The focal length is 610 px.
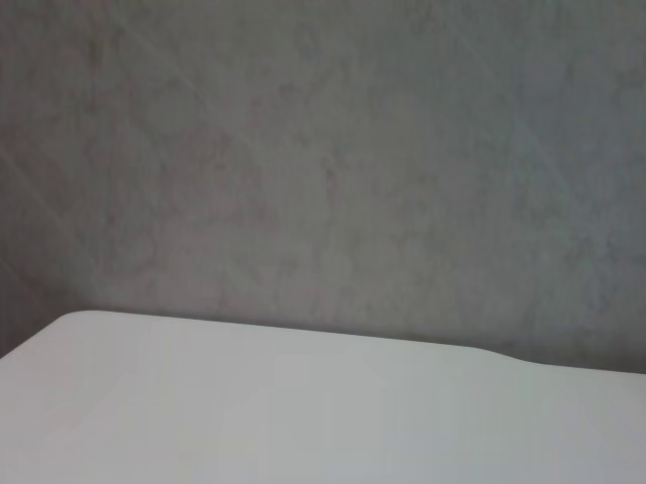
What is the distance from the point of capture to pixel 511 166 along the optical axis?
1.762 feet

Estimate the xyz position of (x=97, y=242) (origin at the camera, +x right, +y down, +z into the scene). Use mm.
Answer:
(-210, -2, 595)

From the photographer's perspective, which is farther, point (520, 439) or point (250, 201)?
point (250, 201)

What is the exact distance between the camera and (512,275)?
22.07 inches

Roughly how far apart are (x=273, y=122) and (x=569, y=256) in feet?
0.950

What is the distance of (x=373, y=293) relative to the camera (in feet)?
1.904

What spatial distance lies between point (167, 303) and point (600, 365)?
41.4 centimetres

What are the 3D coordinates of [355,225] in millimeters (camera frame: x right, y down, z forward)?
(36, -18, 564)

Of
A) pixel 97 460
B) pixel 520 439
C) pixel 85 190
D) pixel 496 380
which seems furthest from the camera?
pixel 85 190

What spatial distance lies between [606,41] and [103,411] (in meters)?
0.480

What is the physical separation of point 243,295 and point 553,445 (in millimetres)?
303

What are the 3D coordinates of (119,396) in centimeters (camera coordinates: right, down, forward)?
(-13.9, 10.8, 43.9)

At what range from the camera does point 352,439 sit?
0.409 meters

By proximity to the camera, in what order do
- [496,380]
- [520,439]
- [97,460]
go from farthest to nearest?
1. [496,380]
2. [520,439]
3. [97,460]

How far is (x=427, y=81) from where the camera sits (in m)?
0.526

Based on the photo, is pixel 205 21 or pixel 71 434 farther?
pixel 205 21

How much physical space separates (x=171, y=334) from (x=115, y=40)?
264mm

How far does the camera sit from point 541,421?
0.449 metres

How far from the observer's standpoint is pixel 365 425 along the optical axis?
1.403 feet

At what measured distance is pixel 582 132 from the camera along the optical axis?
20.67 inches

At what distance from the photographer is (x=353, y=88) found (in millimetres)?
533

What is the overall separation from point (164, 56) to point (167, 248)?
175mm
